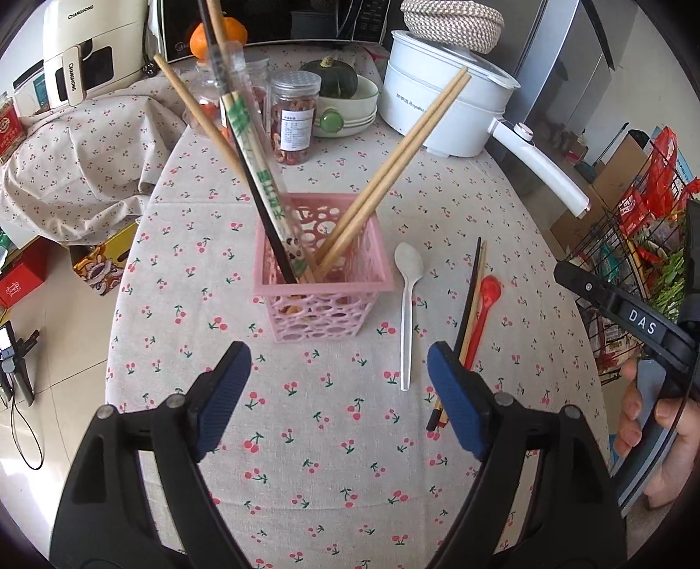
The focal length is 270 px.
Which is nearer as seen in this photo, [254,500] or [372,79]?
[254,500]

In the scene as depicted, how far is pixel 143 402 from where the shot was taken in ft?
0.547

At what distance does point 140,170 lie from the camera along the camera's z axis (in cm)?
40.8

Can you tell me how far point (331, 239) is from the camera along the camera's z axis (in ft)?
0.617

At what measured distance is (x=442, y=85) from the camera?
0.294 m

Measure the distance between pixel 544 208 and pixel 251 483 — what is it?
1.402 m

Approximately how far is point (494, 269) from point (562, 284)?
0.503ft

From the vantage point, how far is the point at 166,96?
1.108 ft

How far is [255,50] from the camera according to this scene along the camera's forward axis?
0.366m

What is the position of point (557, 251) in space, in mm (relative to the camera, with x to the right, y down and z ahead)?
(898, -99, 831)

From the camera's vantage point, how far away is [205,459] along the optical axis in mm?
156

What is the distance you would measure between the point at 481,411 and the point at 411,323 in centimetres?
17.7

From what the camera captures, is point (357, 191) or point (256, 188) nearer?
point (256, 188)

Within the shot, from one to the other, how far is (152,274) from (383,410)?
0.254 meters

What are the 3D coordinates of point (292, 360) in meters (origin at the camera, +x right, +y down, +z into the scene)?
(-0.038, 0.070, 0.213)

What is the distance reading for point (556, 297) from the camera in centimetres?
28.8

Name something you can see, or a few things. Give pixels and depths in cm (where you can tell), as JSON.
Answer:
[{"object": "pink perforated basket", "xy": [324, 280]}, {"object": "white spoon", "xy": [407, 297], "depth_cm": 25.6}]

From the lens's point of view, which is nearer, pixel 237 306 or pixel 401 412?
pixel 401 412
